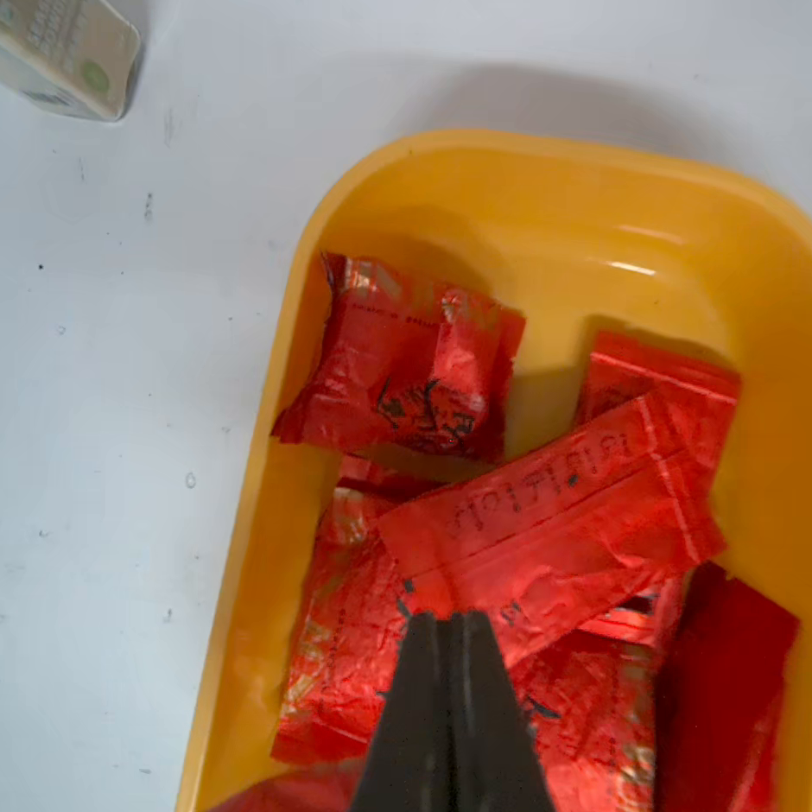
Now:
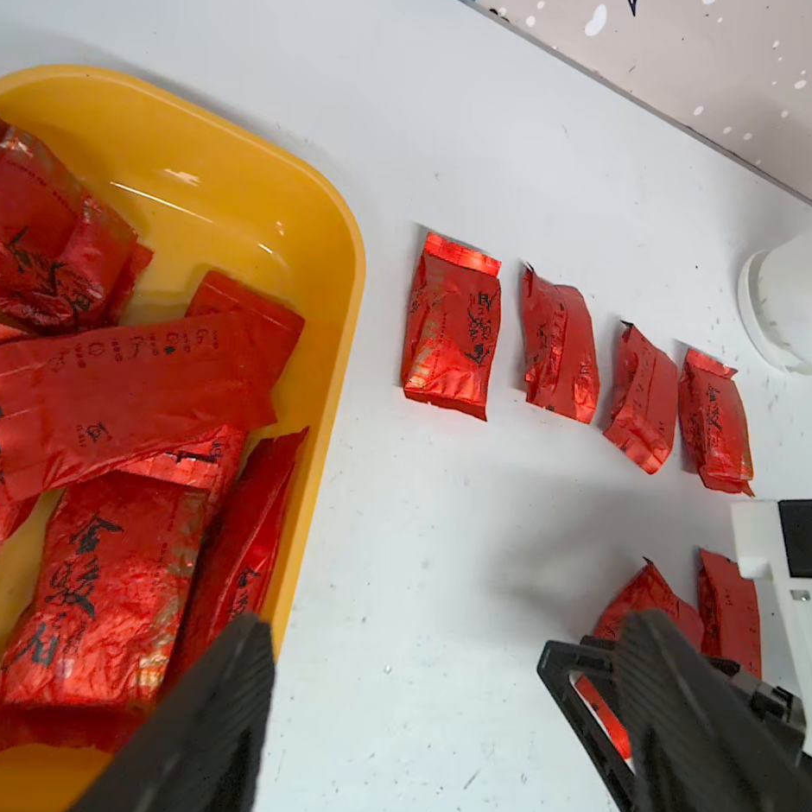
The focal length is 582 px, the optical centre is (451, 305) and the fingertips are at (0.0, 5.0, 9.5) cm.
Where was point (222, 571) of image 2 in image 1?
[701, 809]
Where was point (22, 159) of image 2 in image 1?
[367, 297]
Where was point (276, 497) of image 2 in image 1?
[767, 733]
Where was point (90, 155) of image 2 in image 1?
[437, 218]
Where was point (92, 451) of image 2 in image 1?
[510, 638]
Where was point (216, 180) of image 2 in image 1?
[587, 205]
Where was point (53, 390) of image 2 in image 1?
[456, 563]
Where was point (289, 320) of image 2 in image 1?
[718, 382]
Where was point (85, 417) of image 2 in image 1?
[494, 595]
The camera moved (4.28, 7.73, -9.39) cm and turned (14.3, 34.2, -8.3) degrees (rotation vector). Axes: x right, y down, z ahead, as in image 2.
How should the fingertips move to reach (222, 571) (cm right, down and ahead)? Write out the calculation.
Match in image 1: (701, 809)
Lens distortion: small
Without the rotation = (701, 809) rotated by (-14.3, -34.2, 8.3) degrees = (249, 1120)
Shift in y = 1120 - 571 = 549 px
Pixels from centre = 1120 - 305 = 815 px
Depth = (focal length * move down - pixels from centre * move ahead) / shift = (582 * 7.73 - 815 * (-9.39)) / 549 = (4498.86 - (-7652.85)) / 549 = 12151.71 / 549 = 22.1 cm
Right of the camera ~ -8.7 cm
Down from the camera ~ 9.5 cm
From the fingertips = (right, down, depth) - fingertips = (-8.7, 9.5, 22.1) - (0.0, 5.0, 9.5) = (-8.7, 4.5, 12.6) cm
Between the fingers? no
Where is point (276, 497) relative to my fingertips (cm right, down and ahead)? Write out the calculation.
Match in image 1: (767, 733)
Lens distortion: small
Without the rotation = (767, 733) rotated by (-14.3, -34.2, 8.3) degrees = (337, 965)
Shift in y = 965 - 497 = 468 px
Pixels from centre = 965 - 305 = 660 px
Depth = (focal length * move down - pixels from centre * move ahead) / shift = (582 * 7.73 - 660 * (-9.39)) / 468 = (4498.86 - (-6197.4)) / 468 = 10696.26 / 468 = 22.9 cm
Right of the camera ~ -6.9 cm
Down from the camera ~ 7.1 cm
From the fingertips = (right, down, depth) - fingertips = (-6.9, 7.1, 22.9) - (0.0, 5.0, 9.5) = (-6.9, 2.1, 13.4) cm
Between the fingers? no
